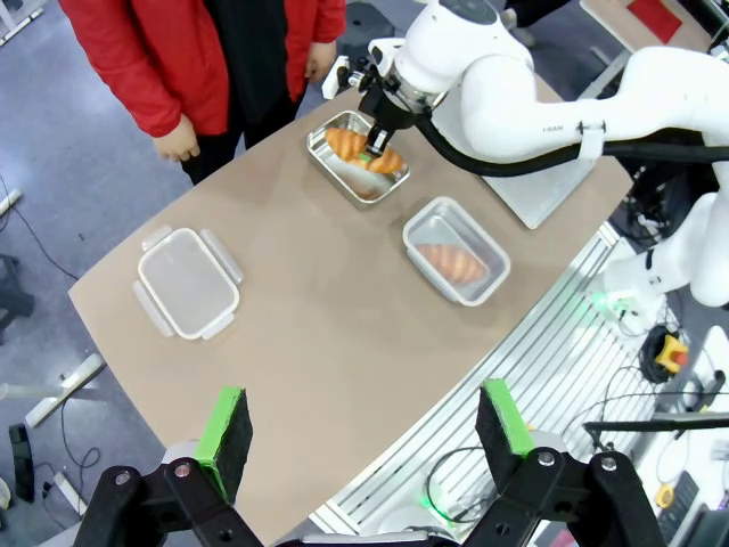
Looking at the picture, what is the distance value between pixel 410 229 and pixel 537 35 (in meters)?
2.507

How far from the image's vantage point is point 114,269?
0.671 m

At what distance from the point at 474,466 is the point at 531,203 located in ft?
1.911

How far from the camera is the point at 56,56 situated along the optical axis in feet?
5.629

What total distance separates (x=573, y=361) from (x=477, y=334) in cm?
35.9

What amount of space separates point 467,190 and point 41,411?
1795 mm

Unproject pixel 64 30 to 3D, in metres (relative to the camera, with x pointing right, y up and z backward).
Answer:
(-1.919, 1.596, -1.776)

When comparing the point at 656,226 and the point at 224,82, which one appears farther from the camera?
the point at 656,226

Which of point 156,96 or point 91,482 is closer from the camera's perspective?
point 156,96

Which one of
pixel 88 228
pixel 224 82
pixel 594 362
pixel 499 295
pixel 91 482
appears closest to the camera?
pixel 224 82

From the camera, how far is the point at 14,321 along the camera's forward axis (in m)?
1.378

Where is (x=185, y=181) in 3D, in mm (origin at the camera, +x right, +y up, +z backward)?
(-780, 426, -1652)

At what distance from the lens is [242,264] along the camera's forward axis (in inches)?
28.01

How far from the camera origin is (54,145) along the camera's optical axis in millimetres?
1594

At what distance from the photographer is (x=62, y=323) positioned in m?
1.423

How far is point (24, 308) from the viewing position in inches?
52.93

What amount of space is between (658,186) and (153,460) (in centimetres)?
292.9

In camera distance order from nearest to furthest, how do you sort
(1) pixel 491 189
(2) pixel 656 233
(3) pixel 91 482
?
(1) pixel 491 189, (3) pixel 91 482, (2) pixel 656 233

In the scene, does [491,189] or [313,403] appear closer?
[313,403]

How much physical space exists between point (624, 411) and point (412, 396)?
2.143 ft

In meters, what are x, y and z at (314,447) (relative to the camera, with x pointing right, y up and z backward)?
(-0.082, -0.280, -0.651)

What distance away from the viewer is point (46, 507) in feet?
3.965

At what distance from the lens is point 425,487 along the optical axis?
78.4cm
